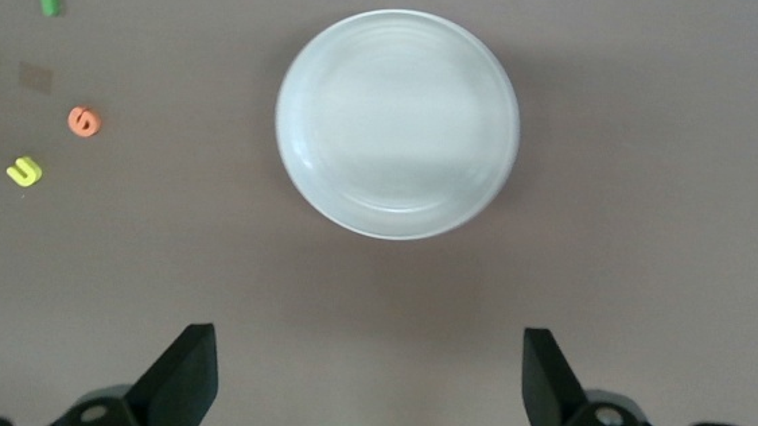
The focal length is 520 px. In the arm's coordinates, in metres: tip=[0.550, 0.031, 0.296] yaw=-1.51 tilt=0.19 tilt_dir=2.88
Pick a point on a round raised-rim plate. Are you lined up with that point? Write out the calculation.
Round raised-rim plate: pixel (397, 112)
Where the gripper would land: (413, 116)
Gap right in the picture ≈ -0.013 m
Gap up in the picture ≈ 0.004 m
Picture right, in the arm's axes = (cos(yaw), sin(yaw)) = (cos(-1.51), sin(-1.51)) = (0.061, -0.998)
Picture up, in the arm's axes = (-sin(yaw), cos(yaw)) = (0.998, 0.061)
Move = gap right * picture right + gap up * picture up = -0.013 * (0.061, -0.998) + 0.004 * (0.998, 0.061) = (0.003, 0.013) m
New position = tip + move = (0.550, 0.031) + (0.003, 0.013) = (0.553, 0.044) m
Length of the move = sqrt(0.003^2 + 0.013^2) = 0.013 m
Lined up (within 0.02 m)? 0.013 < 0.02, so yes
